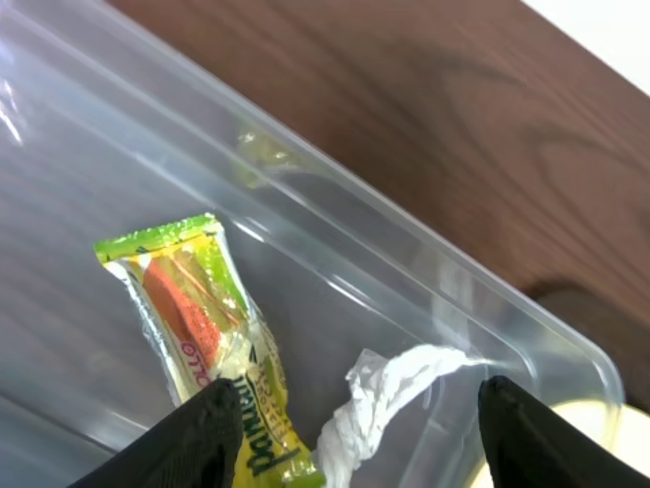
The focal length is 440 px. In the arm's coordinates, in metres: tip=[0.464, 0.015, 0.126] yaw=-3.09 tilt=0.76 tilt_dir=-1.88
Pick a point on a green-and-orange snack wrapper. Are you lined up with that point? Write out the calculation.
Green-and-orange snack wrapper: at (207, 334)
Going straight down, the gripper lands at: (277, 376)
Offset right in the picture ≈ -0.030 m
Offset up in the picture ≈ 0.018 m
Picture right, in the arm's axes = (cos(yaw), sin(yaw)) = (cos(-3.09), sin(-3.09)) = (-0.999, -0.052)
Picture up, in the arm's axes = (-sin(yaw), cos(yaw)) = (0.052, -0.999)
Move = offset right × picture right + offset up × picture up = -0.030 × (-0.999, -0.052) + 0.018 × (0.052, -0.999) = (0.031, -0.016) m
Target = tip + move = (0.464, 0.015) + (0.031, -0.016) = (0.495, -0.001) m
Length of the move = √(0.031² + (-0.016)²) = 0.035 m
Lined up (within 0.02 m)? 0.035 ≥ 0.02, so no
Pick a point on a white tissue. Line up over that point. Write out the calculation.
White tissue: at (387, 381)
Going straight down, the gripper lands at: (277, 376)
Offset right in the picture ≈ 0.053 m
Offset up in the picture ≈ -0.003 m
Picture right, in the arm's axes = (cos(yaw), sin(yaw)) = (cos(-3.09), sin(-3.09)) = (-0.999, -0.052)
Picture up, in the arm's axes = (-sin(yaw), cos(yaw)) = (0.052, -0.999)
Move = offset right × picture right + offset up × picture up = 0.053 × (-0.999, -0.052) + (-0.003) × (0.052, -0.999) = (-0.053, 0.000) m
Target = tip + move = (0.464, 0.015) + (-0.053, 0.000) = (0.411, 0.015) m
Length of the move = √((-0.053)² + 0.000²) = 0.053 m
Lined up before the move (within 0.02 m)? 0.053 ≥ 0.02, so no
